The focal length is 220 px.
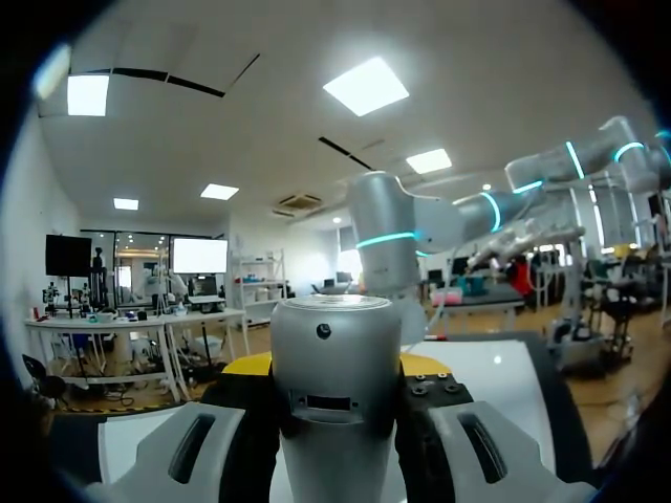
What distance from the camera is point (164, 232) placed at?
14.129ft

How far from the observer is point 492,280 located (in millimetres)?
4082

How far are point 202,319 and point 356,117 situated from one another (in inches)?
96.55

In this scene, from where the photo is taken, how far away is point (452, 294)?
4.797 feet

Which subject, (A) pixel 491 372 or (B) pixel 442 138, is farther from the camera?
(B) pixel 442 138

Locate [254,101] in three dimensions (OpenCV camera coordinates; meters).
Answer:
(-0.804, -1.475, 1.567)

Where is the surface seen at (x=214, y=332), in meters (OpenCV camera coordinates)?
(-2.537, 1.480, 3.780)

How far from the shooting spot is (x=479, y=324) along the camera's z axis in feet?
9.128

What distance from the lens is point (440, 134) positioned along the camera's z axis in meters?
2.283

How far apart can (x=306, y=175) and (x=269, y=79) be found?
201.8 cm

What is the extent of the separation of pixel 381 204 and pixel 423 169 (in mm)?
3433

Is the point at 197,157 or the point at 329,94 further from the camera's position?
the point at 197,157

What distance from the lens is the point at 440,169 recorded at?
3.257 m

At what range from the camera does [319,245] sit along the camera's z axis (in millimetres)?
6429

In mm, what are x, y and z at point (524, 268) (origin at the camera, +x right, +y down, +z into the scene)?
(3228, 168, 2910)

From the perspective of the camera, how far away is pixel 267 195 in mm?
3928

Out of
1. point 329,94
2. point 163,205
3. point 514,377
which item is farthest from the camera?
point 163,205

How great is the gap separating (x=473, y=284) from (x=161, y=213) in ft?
18.447

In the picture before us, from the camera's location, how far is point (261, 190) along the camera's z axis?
3.651 meters

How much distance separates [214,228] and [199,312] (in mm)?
4069

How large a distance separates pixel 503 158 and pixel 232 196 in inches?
190.70

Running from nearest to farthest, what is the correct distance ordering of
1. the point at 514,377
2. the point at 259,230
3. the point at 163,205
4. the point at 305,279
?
the point at 514,377, the point at 163,205, the point at 259,230, the point at 305,279

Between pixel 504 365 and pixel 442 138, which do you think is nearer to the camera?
pixel 504 365
